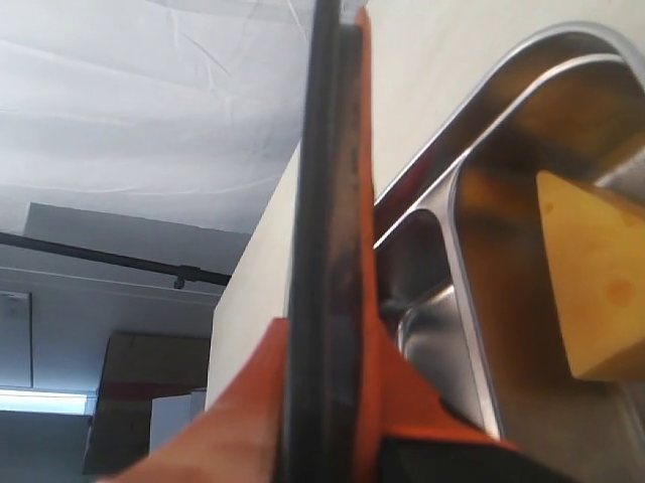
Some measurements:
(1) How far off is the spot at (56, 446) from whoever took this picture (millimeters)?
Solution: ~2175 millimeters
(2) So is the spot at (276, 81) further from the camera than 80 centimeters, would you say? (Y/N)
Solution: N
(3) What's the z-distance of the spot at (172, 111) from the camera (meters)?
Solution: ~0.668 meters
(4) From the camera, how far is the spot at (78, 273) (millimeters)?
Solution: ~1548 millimeters
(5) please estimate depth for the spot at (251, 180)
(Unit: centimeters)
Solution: ~78.6 centimeters
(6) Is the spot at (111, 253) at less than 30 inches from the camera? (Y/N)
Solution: N
